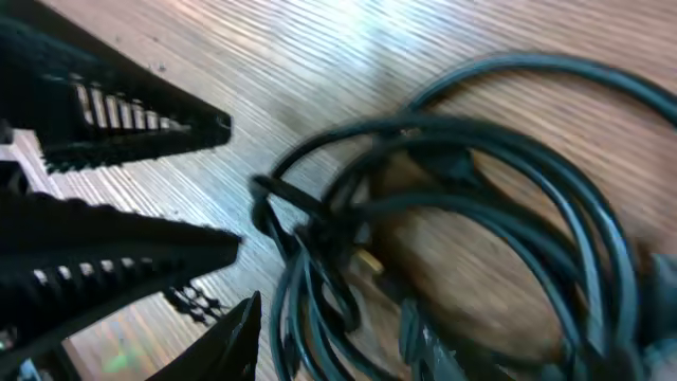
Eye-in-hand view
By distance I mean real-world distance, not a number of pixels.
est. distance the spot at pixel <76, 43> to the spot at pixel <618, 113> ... 17.6 cm
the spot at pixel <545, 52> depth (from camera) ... 11.5 cm
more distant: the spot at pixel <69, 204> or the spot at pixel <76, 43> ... the spot at pixel <76, 43>
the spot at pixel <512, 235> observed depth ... 12.1 cm
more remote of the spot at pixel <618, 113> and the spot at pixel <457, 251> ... the spot at pixel <457, 251>
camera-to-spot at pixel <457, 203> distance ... 12.7 cm
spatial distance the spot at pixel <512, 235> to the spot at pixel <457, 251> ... 2.3 cm
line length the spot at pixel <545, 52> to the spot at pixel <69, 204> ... 14.9 cm
